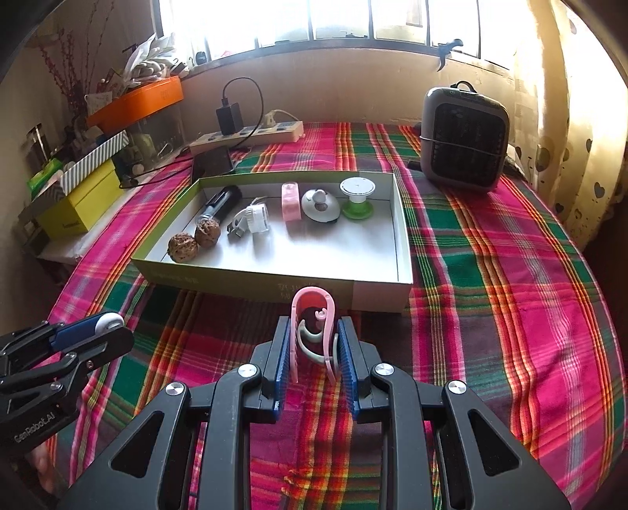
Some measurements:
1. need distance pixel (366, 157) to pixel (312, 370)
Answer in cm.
~32.3 centimetres
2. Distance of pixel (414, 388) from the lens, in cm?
~6.7 centimetres
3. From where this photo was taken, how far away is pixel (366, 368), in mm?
~80 millimetres
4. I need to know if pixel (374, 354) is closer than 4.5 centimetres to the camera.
No
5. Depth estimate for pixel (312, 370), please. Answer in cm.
~14.6 centimetres
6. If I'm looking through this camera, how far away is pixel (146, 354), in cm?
~15.8 centimetres
